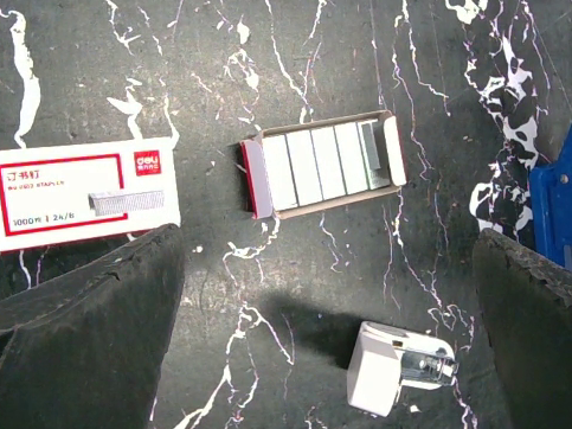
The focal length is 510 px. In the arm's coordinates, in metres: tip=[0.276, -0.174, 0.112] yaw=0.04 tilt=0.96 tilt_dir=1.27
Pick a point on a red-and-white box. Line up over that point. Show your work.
Red-and-white box: pixel (66, 193)
Where the gripper would land: (237, 216)
Gap right in the image: about -0.071 m
Gap up in the image: about 0.011 m
Image right, in the arm's axes = (cos(yaw), sin(yaw)) = (cos(0.04), sin(0.04)) = (0.999, 0.040)
Image up, in the arm's axes = (-sin(yaw), cos(yaw)) = (-0.040, 0.999)
Move = gap right * image right + gap up * image up = -0.071 * (0.999, 0.040) + 0.011 * (-0.040, 0.999) = (-0.071, 0.008) m
Target = tip + move = (0.276, -0.174) + (-0.071, 0.008) = (0.205, -0.166) m
Length of the move = sqrt((-0.071)^2 + 0.008^2) = 0.071 m
Lined up to begin with (within 0.02 m)? 0.071 >= 0.02, so no
